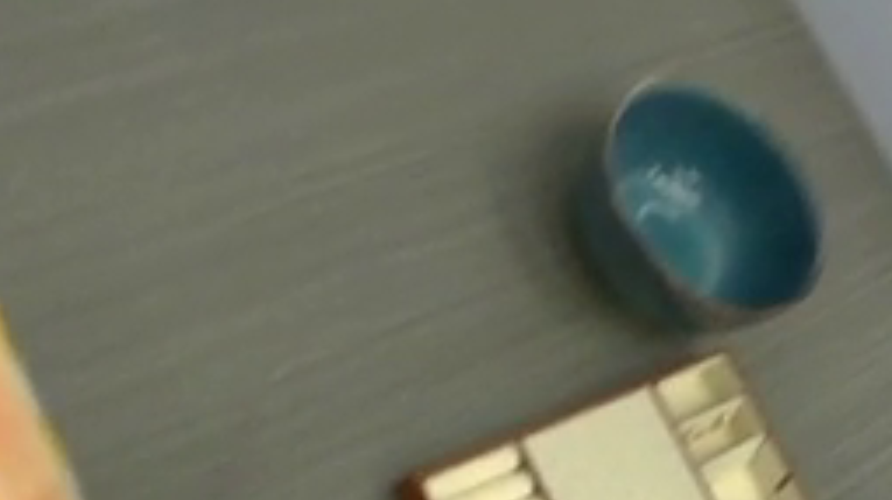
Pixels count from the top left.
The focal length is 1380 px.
[request] In an upside-down mirrored copy of this picture, flipped only top to bottom, which half holds the blue bowl @ <701, 222>: left or right?
[reply] Right
[request] Suppose the blue bowl @ <701, 222> gets bumped leftward in the photo. Does that move it toward the centre?
[reply] Yes
